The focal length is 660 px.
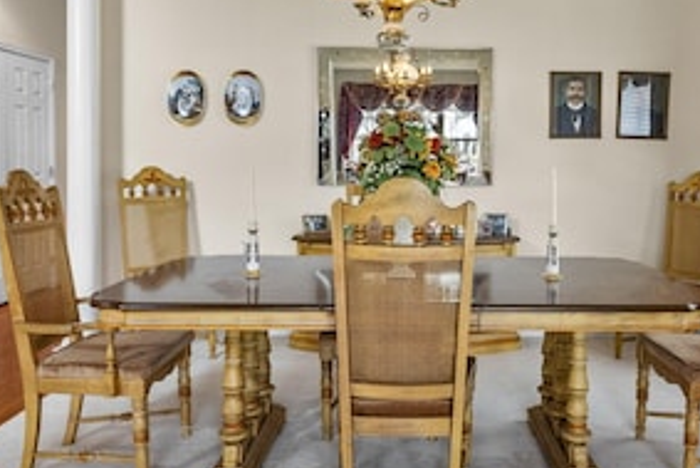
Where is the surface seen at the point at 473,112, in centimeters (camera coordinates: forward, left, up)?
(452, -88, 86)

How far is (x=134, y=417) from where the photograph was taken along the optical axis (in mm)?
2593

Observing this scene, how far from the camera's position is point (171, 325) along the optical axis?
2362 mm

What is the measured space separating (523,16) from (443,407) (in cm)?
320

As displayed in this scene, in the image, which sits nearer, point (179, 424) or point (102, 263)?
point (179, 424)

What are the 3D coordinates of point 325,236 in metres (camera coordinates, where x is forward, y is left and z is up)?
(4.17, 0.13, 0.01)

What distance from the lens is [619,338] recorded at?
407cm

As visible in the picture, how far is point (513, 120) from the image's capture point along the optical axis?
4538mm

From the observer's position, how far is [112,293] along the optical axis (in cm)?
252

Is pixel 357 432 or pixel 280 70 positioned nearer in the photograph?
pixel 357 432

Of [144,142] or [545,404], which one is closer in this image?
[545,404]

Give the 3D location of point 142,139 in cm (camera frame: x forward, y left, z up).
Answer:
(478, 143, 69)

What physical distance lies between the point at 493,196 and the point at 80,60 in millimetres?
2909

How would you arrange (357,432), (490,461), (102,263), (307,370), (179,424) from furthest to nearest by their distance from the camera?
(102,263), (307,370), (179,424), (490,461), (357,432)

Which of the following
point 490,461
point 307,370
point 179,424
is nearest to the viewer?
point 490,461

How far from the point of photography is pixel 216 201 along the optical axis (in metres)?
4.78

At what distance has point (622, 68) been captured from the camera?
14.4ft

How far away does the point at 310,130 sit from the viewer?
4651 millimetres

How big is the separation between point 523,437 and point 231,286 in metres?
1.48

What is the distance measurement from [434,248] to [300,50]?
9.91ft

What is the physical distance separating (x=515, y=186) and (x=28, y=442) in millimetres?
3209

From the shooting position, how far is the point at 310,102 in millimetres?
4626

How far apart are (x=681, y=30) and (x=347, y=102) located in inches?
94.4
